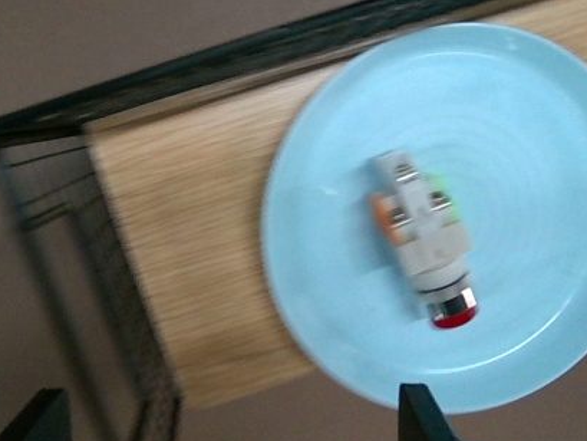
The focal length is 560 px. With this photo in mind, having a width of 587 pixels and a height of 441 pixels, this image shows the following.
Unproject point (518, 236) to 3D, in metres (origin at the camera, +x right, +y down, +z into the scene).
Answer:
(0.112, 0.008, 0.281)

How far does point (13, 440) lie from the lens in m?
0.123

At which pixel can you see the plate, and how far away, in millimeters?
(527, 125), 267 millimeters

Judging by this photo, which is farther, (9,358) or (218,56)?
(9,358)

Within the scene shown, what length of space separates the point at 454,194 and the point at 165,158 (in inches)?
5.56

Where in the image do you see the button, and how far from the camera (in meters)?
(422, 243), 0.252 meters

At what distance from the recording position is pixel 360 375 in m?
0.278

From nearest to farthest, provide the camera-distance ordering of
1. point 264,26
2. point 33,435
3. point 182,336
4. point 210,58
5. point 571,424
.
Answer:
1. point 33,435
2. point 210,58
3. point 182,336
4. point 264,26
5. point 571,424

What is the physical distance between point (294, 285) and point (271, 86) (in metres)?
0.095

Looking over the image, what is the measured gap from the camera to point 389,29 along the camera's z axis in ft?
0.792

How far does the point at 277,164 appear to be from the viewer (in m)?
0.256

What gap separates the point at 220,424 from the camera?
17.92 inches

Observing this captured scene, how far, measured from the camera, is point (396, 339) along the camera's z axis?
11.30 inches

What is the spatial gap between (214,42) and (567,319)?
28.6cm

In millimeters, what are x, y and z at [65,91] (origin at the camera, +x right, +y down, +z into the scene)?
(-165, -93, 390)

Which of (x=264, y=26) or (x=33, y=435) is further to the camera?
(x=264, y=26)

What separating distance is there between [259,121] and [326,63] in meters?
0.043

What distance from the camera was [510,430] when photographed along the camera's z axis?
0.488m

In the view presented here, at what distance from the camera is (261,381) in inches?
11.70
